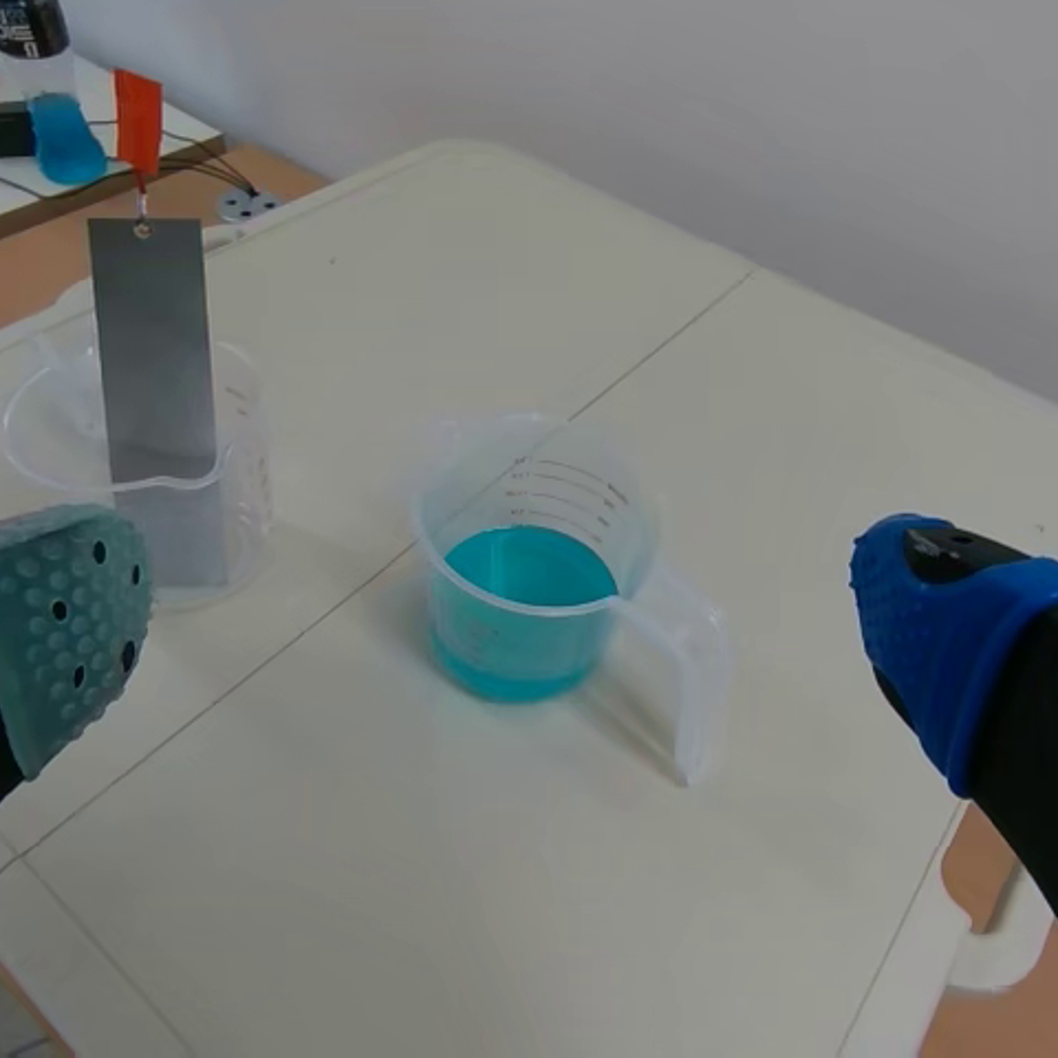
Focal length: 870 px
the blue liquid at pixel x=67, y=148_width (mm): 60
